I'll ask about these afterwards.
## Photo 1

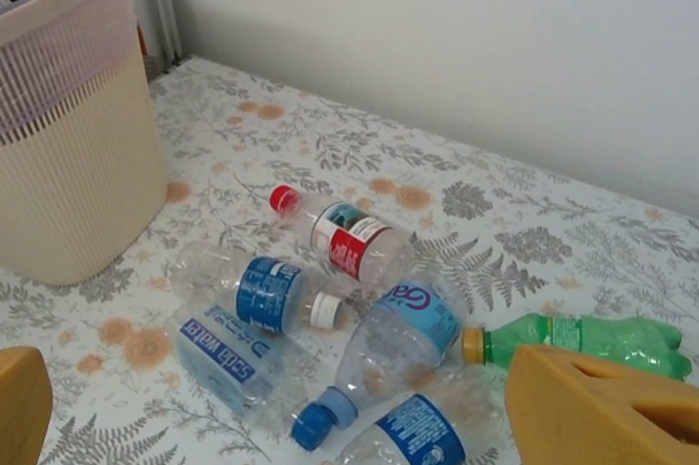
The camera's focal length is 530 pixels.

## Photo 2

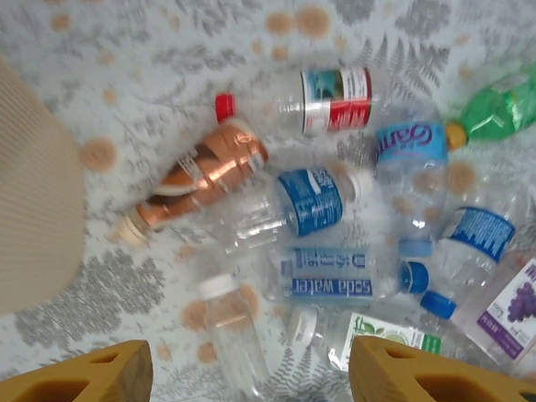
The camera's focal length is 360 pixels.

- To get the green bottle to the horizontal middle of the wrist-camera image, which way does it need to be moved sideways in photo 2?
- left
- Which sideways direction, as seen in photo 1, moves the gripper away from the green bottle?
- left
